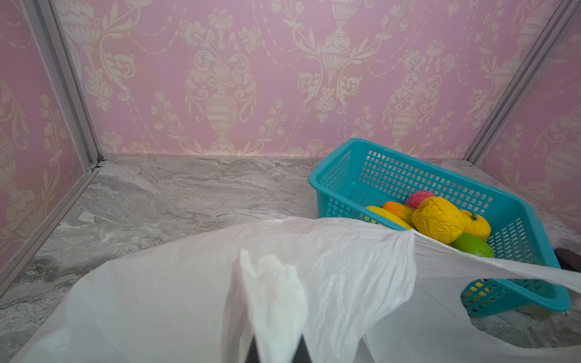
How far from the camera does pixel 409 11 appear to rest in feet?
1.836

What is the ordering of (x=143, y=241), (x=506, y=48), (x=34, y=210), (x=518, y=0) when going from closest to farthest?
(x=143, y=241)
(x=34, y=210)
(x=518, y=0)
(x=506, y=48)

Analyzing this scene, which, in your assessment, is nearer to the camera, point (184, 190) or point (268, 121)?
point (184, 190)

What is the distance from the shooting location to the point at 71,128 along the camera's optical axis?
0.498m

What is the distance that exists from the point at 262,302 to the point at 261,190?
18.32 inches

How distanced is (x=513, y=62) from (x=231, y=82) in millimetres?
823

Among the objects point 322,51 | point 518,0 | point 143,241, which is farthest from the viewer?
point 518,0

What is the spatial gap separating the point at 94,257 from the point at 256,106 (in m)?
0.447

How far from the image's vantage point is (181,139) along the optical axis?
60.9cm

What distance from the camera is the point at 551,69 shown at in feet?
2.214

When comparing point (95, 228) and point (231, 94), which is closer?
point (95, 228)

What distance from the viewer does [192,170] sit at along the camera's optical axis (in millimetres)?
556

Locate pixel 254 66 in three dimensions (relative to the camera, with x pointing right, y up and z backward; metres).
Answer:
(-0.090, 0.264, -0.549)

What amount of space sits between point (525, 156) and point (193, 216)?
96.5 cm

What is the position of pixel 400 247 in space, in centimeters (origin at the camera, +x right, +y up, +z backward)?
(7.4, -4.1, -16.3)

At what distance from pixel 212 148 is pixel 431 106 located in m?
0.674

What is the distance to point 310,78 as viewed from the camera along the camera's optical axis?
595mm

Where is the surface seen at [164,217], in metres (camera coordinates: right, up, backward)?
(-0.241, -0.064, -0.428)

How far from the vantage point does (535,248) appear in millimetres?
371

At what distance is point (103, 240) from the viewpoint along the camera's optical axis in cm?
37.0

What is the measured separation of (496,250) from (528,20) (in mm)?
618

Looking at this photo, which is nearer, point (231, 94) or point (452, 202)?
point (452, 202)

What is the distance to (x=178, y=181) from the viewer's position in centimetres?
51.7
